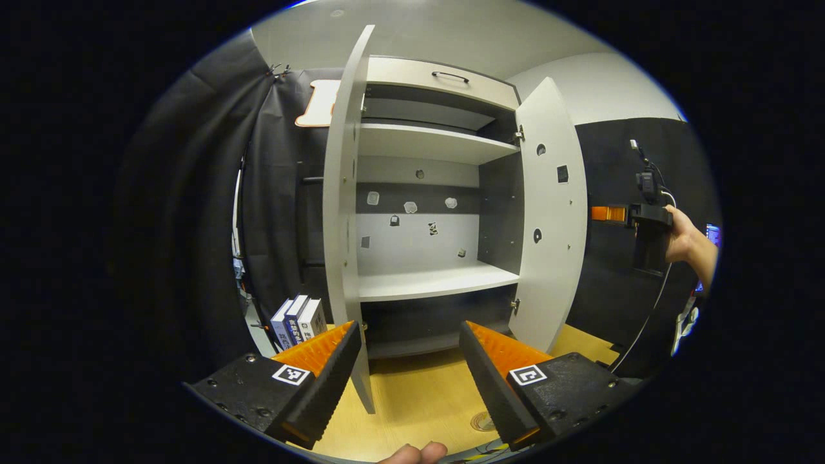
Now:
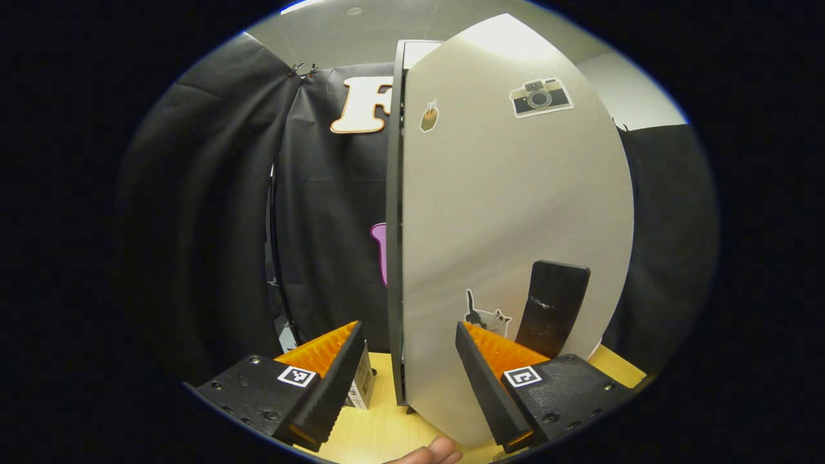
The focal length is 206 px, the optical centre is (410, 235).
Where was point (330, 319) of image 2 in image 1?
[287, 289]
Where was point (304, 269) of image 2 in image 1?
[265, 241]
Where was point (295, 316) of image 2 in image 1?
[256, 286]
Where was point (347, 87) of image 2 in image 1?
[312, 88]
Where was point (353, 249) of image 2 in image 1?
[307, 223]
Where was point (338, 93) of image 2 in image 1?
[304, 92]
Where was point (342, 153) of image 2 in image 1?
[303, 143]
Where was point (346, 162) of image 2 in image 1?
[305, 150]
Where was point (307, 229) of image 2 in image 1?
[269, 206]
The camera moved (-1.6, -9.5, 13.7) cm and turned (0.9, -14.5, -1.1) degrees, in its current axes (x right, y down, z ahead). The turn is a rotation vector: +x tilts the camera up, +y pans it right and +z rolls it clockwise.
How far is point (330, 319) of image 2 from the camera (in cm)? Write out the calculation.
In image 1: (287, 289)
Lens distortion: too large to triangulate
Estimated depth ~ 65.0 cm
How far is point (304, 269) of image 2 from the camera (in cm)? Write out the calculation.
In image 1: (265, 241)
Lens distortion: too large to triangulate
Estimated depth ~ 59.7 cm
